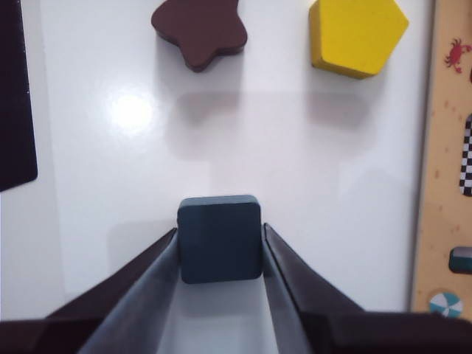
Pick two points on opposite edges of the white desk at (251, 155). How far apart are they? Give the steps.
True size: about 15.6 cm
Edge pixels: (54, 155), (417, 155)
Apparent size = 417 - 54 = 363 px
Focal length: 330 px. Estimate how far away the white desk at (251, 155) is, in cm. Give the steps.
Distance = focal length * true size / apparent size = 330 * 15.6 / 363 = 14.2 cm
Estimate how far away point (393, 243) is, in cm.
15.5
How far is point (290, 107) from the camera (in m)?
0.144
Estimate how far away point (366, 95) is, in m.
0.145
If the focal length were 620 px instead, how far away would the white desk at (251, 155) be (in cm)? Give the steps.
Distance = focal length * true size / apparent size = 620 * 15.6 / 363 = 26.6 cm
